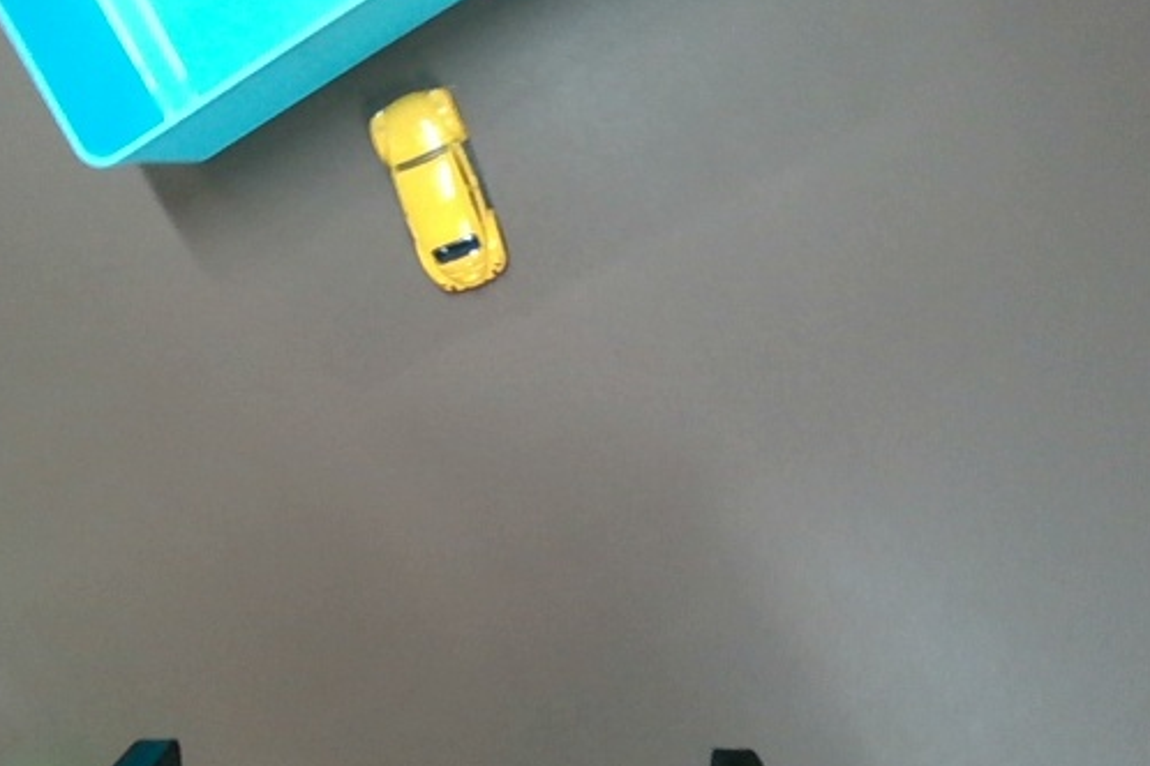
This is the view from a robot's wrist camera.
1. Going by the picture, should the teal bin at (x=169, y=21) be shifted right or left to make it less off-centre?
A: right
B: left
A
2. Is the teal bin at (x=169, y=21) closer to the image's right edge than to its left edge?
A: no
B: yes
A
